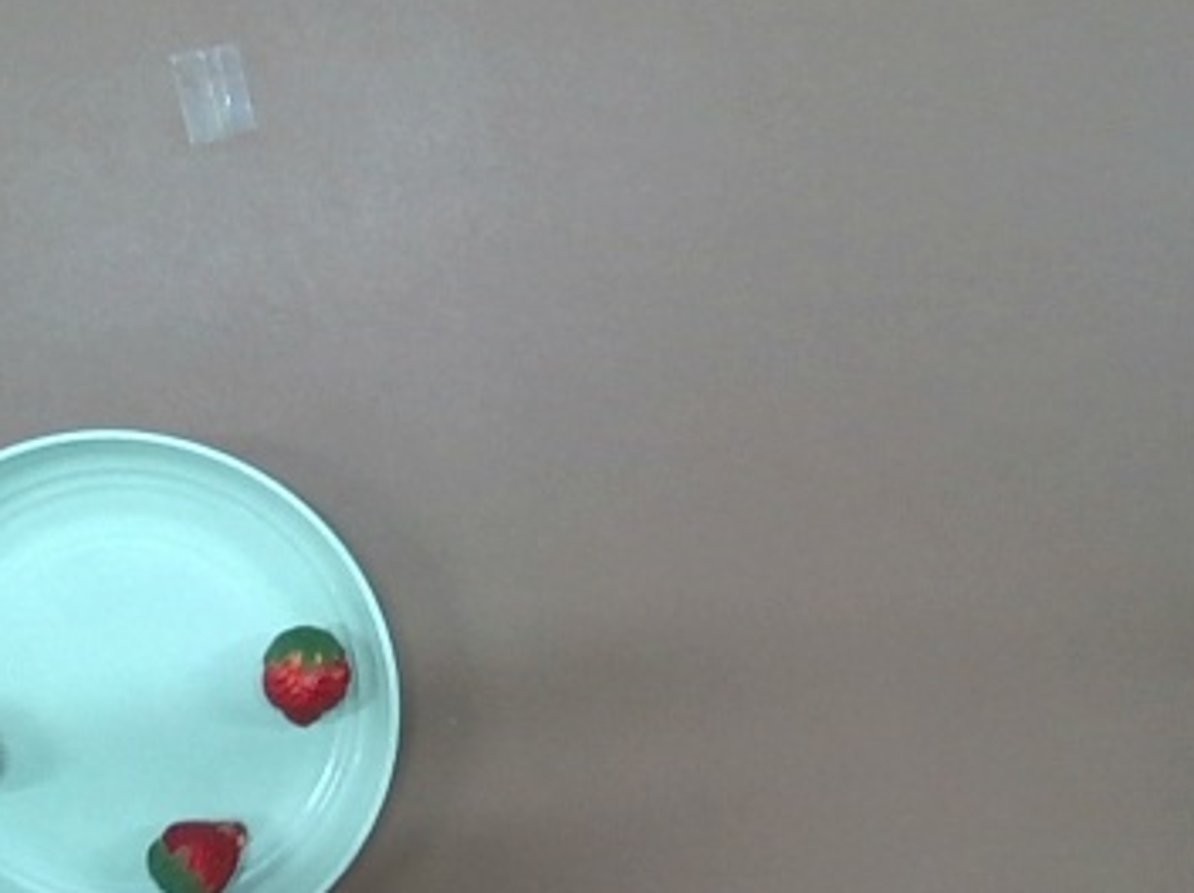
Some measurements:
teleop here, will the red strawberry near (x=306, y=664) fit between the pads at 2 cm open?
Answer: Nope
Not the pixel distance, the real one: how far is the round mint-green plate near (x=86, y=593) from the red strawberry near (x=306, y=664)? Reply in plain English.
Answer: 8.8 cm or so.
So how far away from us is the round mint-green plate near (x=86, y=593) in this picture? Reply in plain English.
Answer: Looks like 47.7 cm.
What distance separates the red strawberry near (x=306, y=664) from the camera? Reply in plain English.
Answer: It's about 45.8 cm away.
